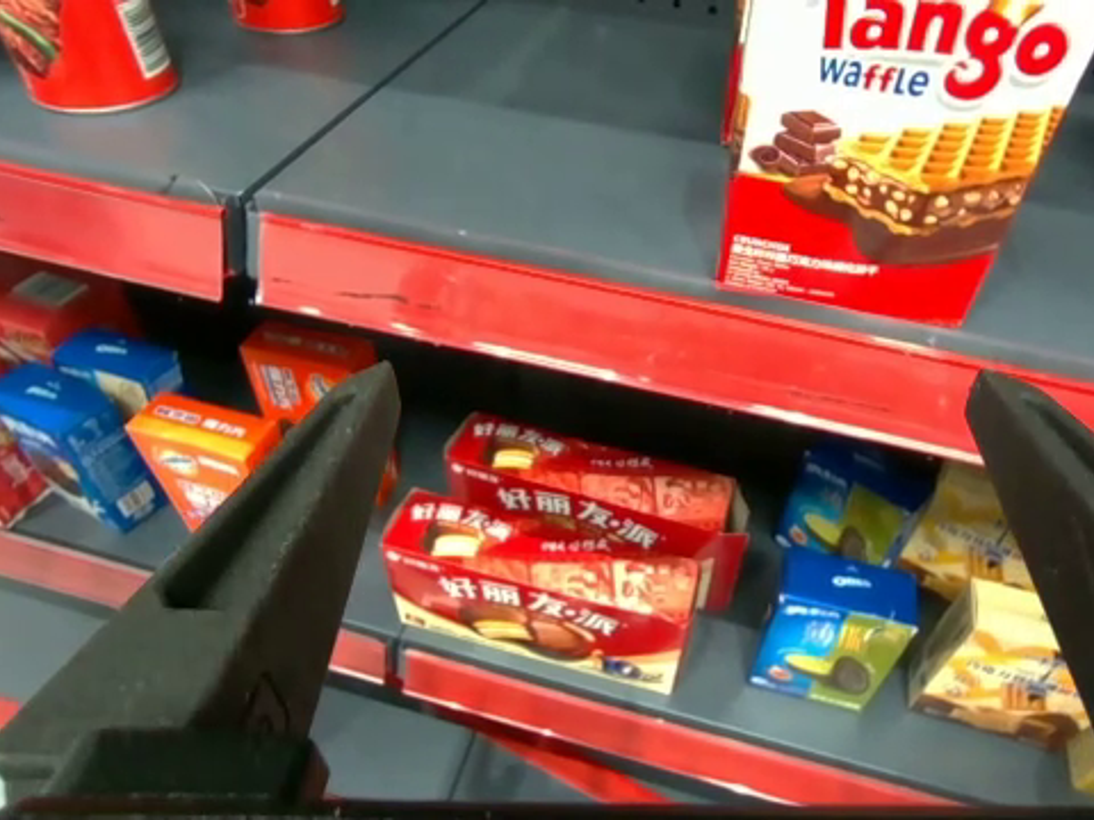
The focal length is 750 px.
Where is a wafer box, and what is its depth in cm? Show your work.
Location: (575, 602)
Endpoints: (384, 551), (686, 629)
Size in pixels = √((686 - 384)² + (629 - 551)²) = 312 px
Physical size ≈ 22.9 cm
Distance = focal length × physical size / size in pixels = 750 × 22.9 / 312 = 55.0 cm
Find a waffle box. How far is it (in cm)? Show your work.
Location: (908, 92)
Endpoints: (746, 131), (1038, 164)
Size in pixels = √((1038 - 746)² + (164 - 131)²) = 294 px
Physical size ≈ 9.8 cm
Distance = focal length × physical size / size in pixels = 750 × 9.8 / 294 = 25.0 cm
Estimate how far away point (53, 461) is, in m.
0.609
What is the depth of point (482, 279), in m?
0.301
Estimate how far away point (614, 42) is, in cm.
46.7
